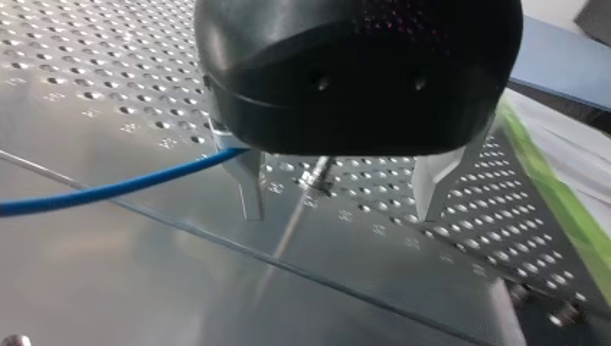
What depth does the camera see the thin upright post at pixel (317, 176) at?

Relative to the camera, the thin upright post at pixel (317, 176) sits at a depth of 245 mm.

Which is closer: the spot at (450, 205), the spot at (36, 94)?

Looking at the spot at (450, 205) and the spot at (36, 94), what sits nearer the lens is the spot at (36, 94).

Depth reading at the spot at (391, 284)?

The z-distance from the camera to the spot at (391, 284) is 200 mm.

